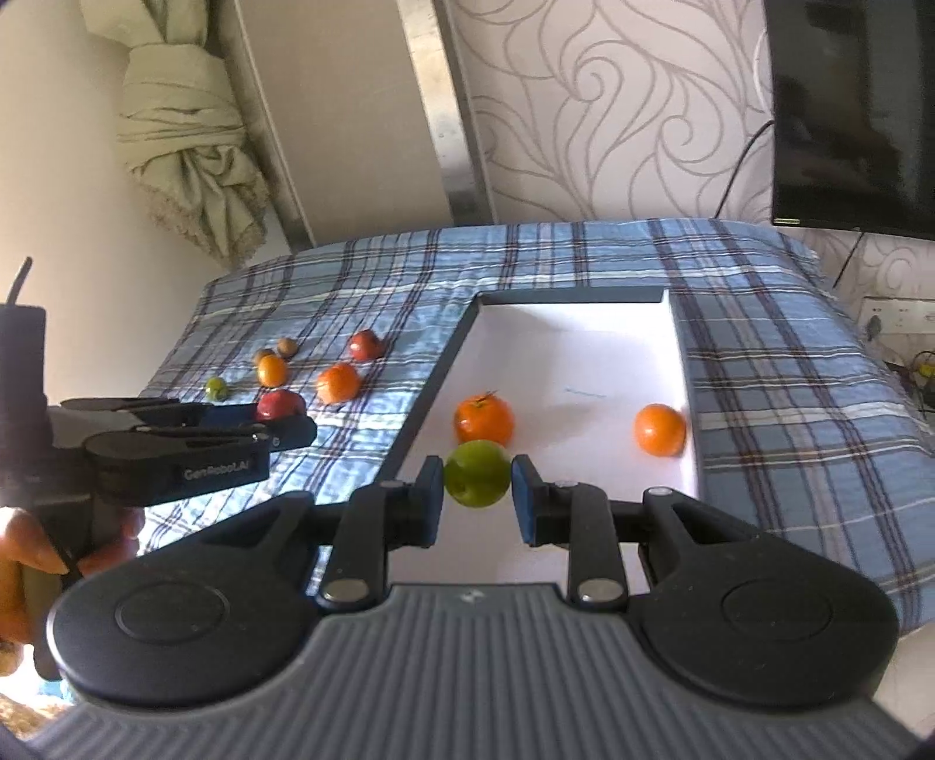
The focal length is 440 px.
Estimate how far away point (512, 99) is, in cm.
57.9
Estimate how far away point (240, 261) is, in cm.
70.2
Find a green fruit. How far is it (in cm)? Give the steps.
Location: (478, 465)
Edges: (477, 440), (477, 507)
Span in pixels = 507 − 440 = 67 px
Actual span ≈ 2.3 cm
Distance from the camera = focal length × actual span ÷ span in pixels = 440 × 2.3 ÷ 67 = 15.1 cm
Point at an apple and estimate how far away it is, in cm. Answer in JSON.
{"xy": [277, 404], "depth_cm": 23.7}
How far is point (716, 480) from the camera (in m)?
0.223
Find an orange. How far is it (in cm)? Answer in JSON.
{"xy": [657, 425], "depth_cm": 23.8}
